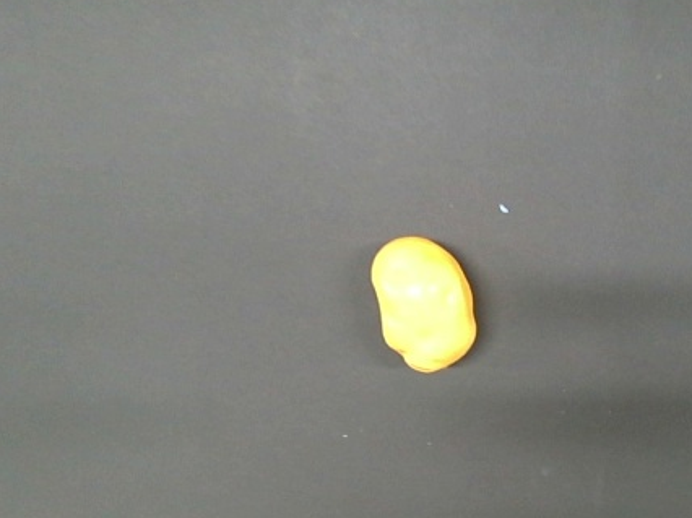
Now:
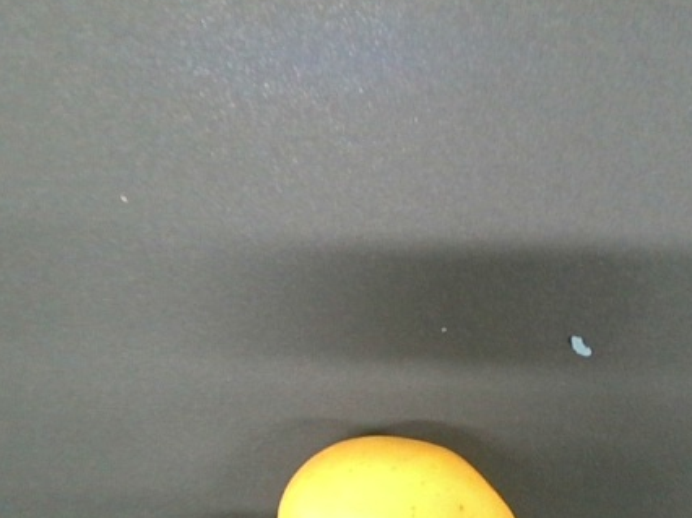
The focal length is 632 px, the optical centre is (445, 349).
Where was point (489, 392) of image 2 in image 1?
[472, 224]
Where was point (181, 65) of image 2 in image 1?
[356, 115]
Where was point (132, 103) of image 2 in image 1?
[341, 129]
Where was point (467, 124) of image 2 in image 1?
[454, 124]
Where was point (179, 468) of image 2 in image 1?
[359, 263]
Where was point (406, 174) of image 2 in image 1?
[435, 144]
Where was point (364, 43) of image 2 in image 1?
[417, 100]
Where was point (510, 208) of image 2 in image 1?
[473, 153]
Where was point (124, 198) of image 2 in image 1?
[338, 162]
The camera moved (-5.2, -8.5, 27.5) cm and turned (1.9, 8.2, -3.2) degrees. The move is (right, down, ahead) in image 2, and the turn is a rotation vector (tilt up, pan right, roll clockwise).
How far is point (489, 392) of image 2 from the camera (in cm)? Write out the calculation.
Match in image 1: (472, 224)
Lens distortion: small
With the camera's turn undone = (472, 224) rotated by (-1.9, -8.2, 3.2) degrees = (388, 244)
Disparity in y = 244 - 392 = -148 px
Pixels from centre = 244 - 349 = -105 px
Depth = (focal length * move down - pixels from centre * move ahead) / disparity = (632 * (-8.5) - (-105) * 27.5) / (-148) = (-5372 - (-2887.5)) / (-148) = -2484.5 / (-148) = 16.8 cm
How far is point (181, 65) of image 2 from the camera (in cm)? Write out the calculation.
Match in image 1: (356, 115)
Lens distortion: small
With the camera's turn undone = (356, 115) rotated by (-1.9, -8.2, 3.2) degrees = (276, 125)
Disparity in x = 276 - 181 = 95 px
Pixels from centre = 276 - 445 = -169 px
Depth = (focal length * move right - pixels from centre * move ahead) / disparity = (632 * (-5.2) - (-169) * 27.5) / 95 = (-3286.4 - (-4647.5)) / 95 = 1361.1 / 95 = 14.3 cm
